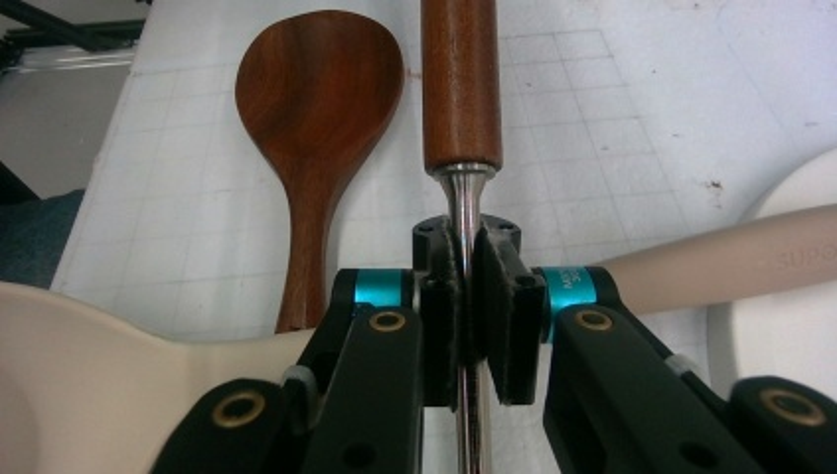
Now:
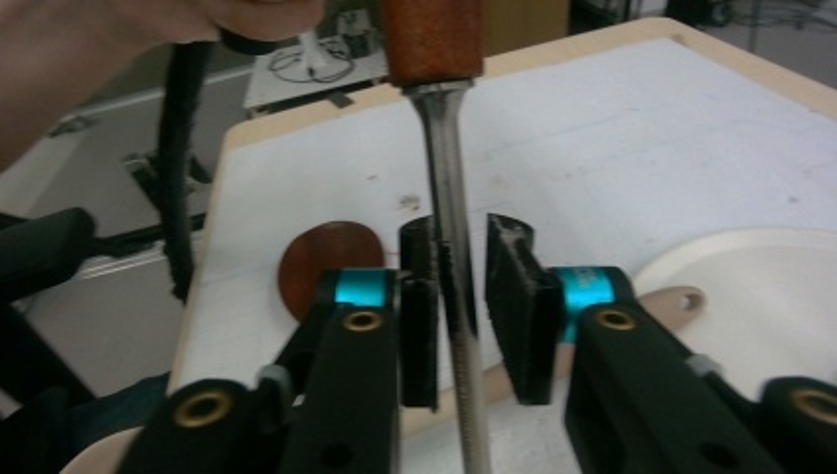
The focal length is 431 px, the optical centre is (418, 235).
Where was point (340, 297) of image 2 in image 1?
on the gripper
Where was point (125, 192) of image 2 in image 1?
out of view
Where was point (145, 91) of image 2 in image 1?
out of view
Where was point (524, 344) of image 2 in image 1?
on the gripper
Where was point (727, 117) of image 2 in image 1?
out of view
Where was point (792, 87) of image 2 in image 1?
out of view
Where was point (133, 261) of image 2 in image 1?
[111, 59]
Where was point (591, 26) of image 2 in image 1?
out of view
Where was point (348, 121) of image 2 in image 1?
out of view
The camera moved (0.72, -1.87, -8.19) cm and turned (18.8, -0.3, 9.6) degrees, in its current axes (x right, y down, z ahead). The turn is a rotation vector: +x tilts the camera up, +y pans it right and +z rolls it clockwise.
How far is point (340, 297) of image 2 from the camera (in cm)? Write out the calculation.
Match in image 1: it moves with the camera, so can't triangulate
Depth ≈ 7.8 cm
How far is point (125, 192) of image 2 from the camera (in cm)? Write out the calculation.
Match in image 1: out of view, so can't triangulate
Depth ≈ 168.2 cm
